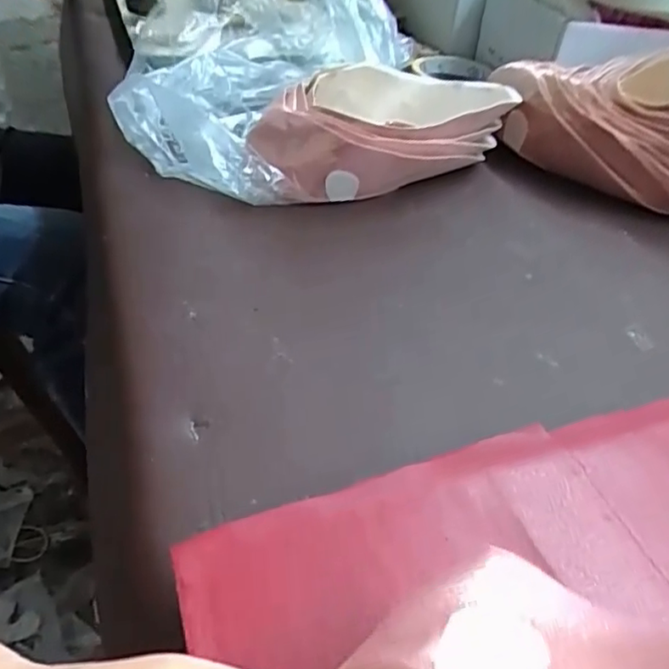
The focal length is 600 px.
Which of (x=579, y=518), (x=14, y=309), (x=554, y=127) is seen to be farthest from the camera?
(x=14, y=309)

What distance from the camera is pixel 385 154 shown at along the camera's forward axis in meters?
0.398

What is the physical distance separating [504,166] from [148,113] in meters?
0.283

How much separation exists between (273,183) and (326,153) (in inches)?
1.64

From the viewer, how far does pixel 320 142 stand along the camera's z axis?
0.407 metres

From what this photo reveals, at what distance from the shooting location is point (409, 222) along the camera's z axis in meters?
0.431

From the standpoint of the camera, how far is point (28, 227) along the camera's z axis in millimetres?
489

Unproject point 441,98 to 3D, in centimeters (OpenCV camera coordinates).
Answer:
(9.3, -20.3, 51.9)

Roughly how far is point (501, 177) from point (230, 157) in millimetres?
222

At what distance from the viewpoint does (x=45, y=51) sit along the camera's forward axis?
2340 mm

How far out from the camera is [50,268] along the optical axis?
0.469m

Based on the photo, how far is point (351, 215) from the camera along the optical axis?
443 mm

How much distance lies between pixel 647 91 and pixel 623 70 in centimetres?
3.2

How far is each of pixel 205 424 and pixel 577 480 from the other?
167 mm

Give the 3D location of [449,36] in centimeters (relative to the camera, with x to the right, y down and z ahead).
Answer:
(13.0, -33.6, 67.7)

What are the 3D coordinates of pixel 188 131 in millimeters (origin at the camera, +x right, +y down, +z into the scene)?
(-98, -135, 400)

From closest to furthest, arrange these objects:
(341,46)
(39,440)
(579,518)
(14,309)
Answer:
1. (579,518)
2. (14,309)
3. (341,46)
4. (39,440)

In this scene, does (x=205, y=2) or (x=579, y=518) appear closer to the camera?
(x=579, y=518)

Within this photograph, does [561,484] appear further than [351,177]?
No

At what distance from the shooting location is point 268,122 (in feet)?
1.375

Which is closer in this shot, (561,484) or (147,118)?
(561,484)

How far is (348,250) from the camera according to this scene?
412 millimetres

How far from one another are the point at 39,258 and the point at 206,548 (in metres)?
0.353
